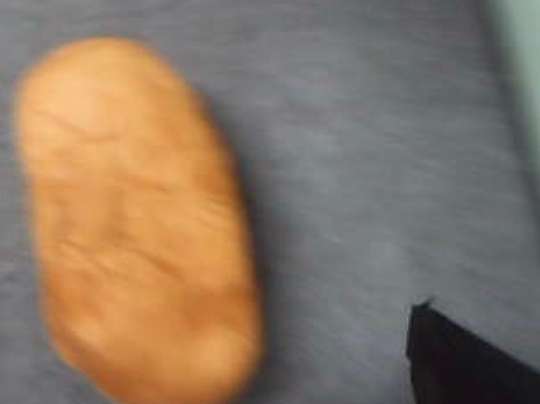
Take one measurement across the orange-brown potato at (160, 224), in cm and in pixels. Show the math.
Physical size ~ 4.9 cm
Edge pixels: (34, 243), (243, 212)
Size in the image = sqrt((243 - 34)**2 + (243 - 212)**2) = 211 px
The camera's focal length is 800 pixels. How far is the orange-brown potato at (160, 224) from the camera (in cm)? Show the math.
Depth = focal length * physical size / size in the image = 800 * 4.9 / 211 = 18.6 cm
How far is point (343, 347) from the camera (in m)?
0.225
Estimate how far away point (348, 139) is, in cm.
23.8
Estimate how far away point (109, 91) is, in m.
0.188
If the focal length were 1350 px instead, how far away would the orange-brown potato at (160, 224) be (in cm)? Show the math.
Depth = focal length * physical size / size in the image = 1350 * 4.9 / 211 = 31.4 cm
